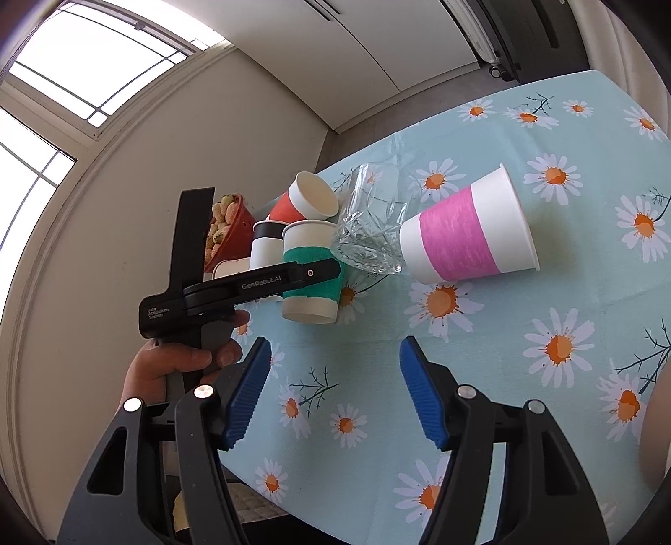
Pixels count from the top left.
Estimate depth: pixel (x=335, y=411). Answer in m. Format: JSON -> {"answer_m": 0.217}
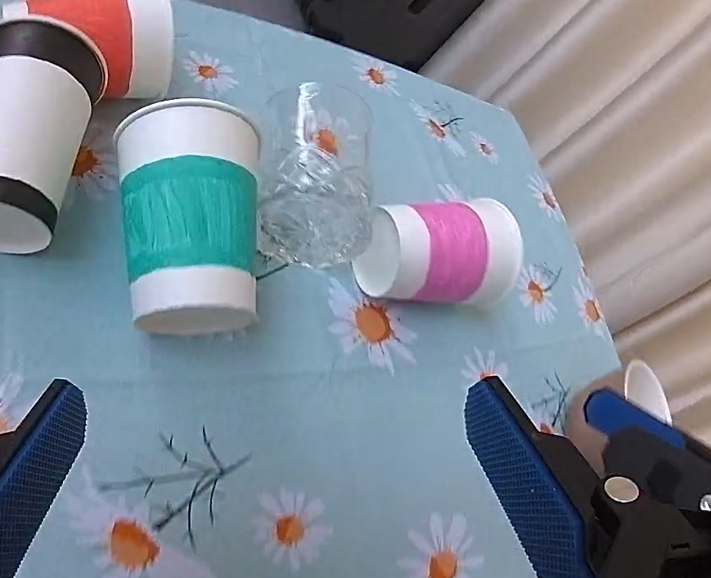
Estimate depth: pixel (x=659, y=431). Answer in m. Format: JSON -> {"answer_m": 0.199}
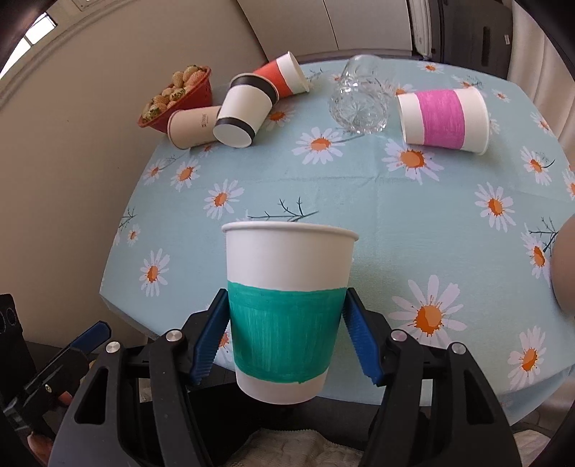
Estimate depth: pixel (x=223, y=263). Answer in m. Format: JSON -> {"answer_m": 0.219}
